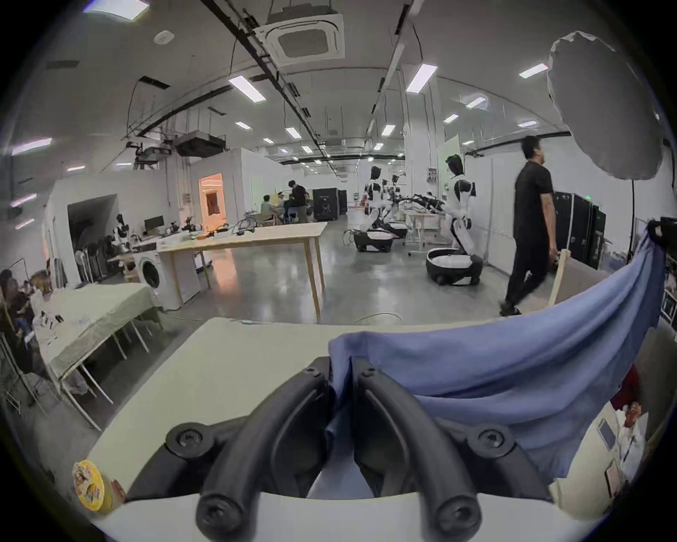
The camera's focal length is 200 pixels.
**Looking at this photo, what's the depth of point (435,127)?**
166.3 in

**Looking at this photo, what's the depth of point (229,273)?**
120.5 in

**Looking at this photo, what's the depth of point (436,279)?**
88.8 in

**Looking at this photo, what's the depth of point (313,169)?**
281.3 in

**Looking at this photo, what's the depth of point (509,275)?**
87.1 in

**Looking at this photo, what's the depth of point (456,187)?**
72.8 in

